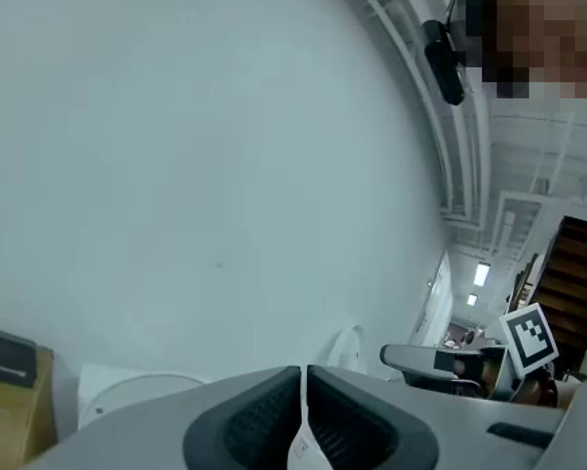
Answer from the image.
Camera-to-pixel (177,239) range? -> 0.53 meters
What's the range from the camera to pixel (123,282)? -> 0.45 meters
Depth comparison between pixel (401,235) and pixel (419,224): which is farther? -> pixel (419,224)
